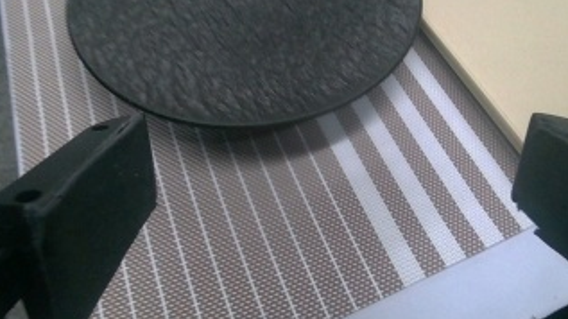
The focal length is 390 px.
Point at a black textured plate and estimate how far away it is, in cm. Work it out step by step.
Pixel: (235, 38)
Edges: (72, 38), (413, 38)
Span in pixels = 413 - 72 = 341 px
Physical span: about 18.6 cm
Depth = focal length * physical span / span in pixels = 390 * 18.6 / 341 = 21.3 cm
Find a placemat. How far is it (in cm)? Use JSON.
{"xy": [316, 212], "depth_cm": 19.2}
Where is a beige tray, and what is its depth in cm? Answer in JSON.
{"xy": [559, 25], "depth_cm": 25.6}
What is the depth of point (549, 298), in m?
0.180
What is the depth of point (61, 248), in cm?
6.3
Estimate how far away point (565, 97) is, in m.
0.228
